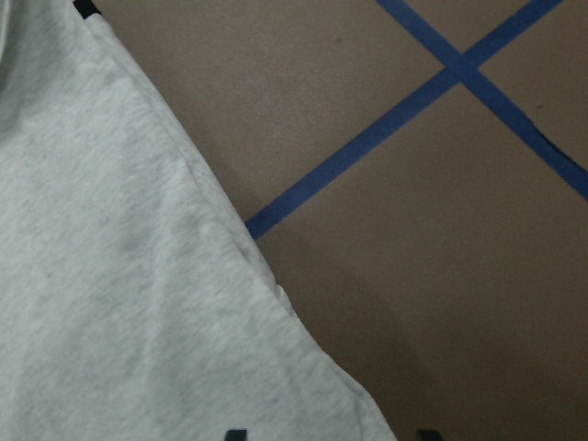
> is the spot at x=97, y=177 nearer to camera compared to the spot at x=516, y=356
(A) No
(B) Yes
(A) No
